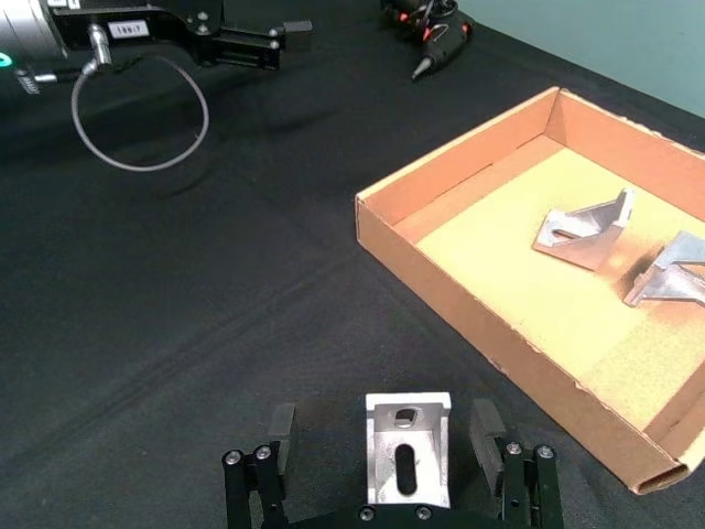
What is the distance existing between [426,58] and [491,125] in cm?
15.4

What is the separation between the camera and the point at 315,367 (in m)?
0.234

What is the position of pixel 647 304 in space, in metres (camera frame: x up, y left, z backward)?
(-0.023, -0.175, -0.254)

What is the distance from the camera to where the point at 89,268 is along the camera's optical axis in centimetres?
28.0

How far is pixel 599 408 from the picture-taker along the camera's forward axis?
0.182 meters

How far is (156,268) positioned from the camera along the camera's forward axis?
0.279m

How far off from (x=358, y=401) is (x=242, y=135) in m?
0.251

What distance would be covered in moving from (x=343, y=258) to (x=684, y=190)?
0.241m

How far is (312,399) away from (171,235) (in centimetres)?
15.6

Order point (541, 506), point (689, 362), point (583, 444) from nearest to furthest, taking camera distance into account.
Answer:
point (541, 506) → point (583, 444) → point (689, 362)

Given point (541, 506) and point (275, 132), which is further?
point (275, 132)

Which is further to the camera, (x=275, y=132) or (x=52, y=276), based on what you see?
(x=275, y=132)

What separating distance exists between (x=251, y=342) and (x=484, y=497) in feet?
0.460

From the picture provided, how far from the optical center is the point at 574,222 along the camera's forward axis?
283 millimetres

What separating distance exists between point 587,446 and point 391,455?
0.306 ft

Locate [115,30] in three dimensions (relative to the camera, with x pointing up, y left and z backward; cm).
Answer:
(14.2, 14.3, -25.9)

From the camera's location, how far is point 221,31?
0.266 m

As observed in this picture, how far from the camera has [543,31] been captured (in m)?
0.726

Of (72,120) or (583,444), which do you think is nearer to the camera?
(583,444)

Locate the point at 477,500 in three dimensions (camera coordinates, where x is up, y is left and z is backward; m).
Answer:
(-0.105, -0.056, -0.192)

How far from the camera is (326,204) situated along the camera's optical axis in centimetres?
31.3

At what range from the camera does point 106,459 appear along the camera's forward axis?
0.206 metres

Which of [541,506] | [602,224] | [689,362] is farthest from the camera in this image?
[602,224]
